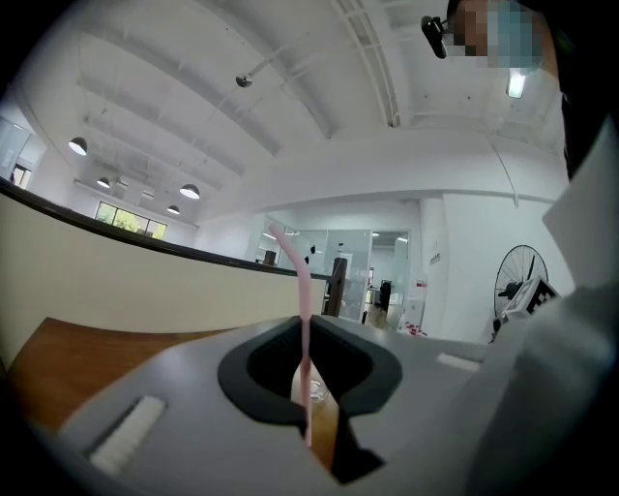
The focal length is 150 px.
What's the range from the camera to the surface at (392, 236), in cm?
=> It's 373.3 cm away.
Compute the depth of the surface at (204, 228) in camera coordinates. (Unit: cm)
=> The depth is 512.3 cm.
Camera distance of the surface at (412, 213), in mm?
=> Depth: 3104 mm.
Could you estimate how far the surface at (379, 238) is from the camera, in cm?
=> Roughly 393.4 cm from the viewpoint.
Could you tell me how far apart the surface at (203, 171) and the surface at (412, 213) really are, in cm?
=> Looks like 601.3 cm.
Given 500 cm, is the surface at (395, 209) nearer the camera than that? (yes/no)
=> Yes.
